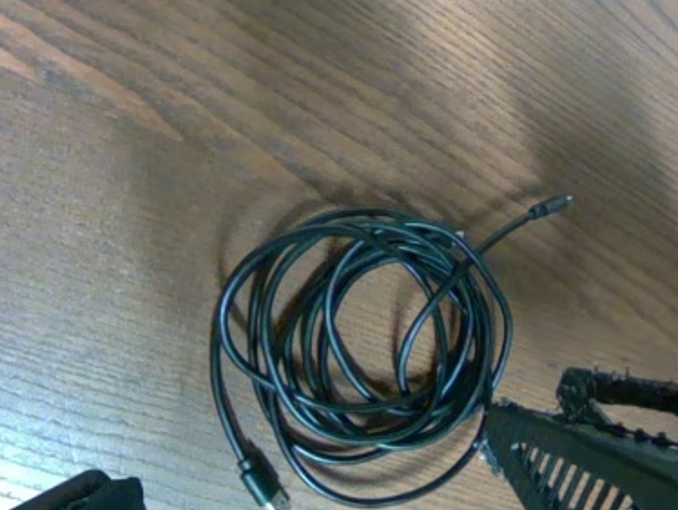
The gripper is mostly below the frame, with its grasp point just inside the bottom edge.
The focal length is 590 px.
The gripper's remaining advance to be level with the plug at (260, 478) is 14.0 cm.
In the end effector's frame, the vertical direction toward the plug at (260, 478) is down.
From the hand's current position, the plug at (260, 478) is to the left.
